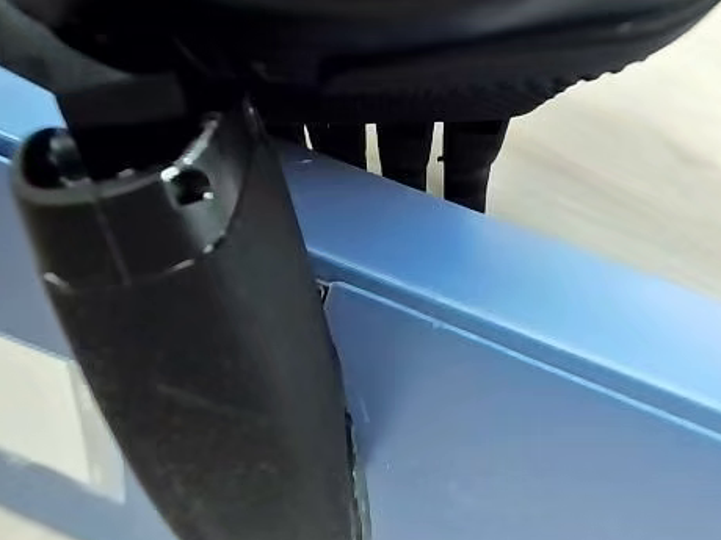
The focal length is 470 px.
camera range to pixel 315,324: 7.2cm.
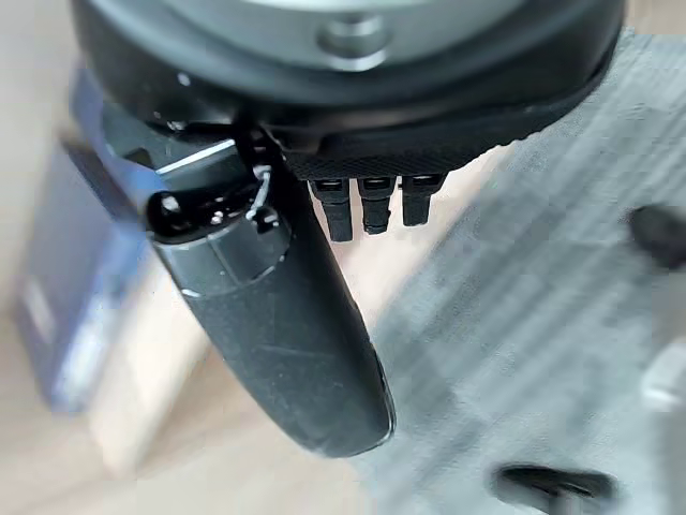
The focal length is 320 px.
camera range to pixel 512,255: 58.7cm.
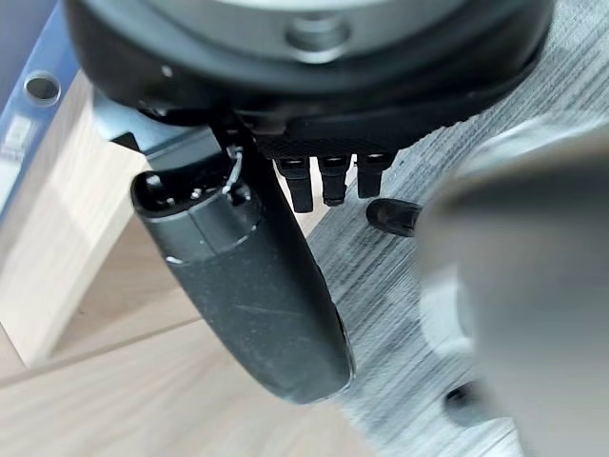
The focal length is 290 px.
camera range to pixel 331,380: 9.6cm.
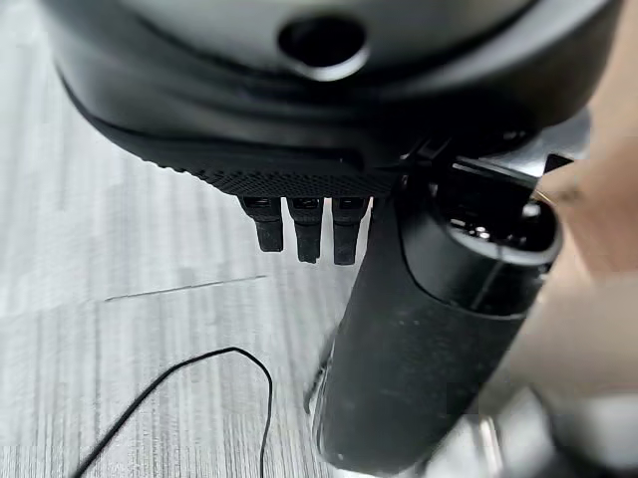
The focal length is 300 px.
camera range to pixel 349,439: 10.0cm.
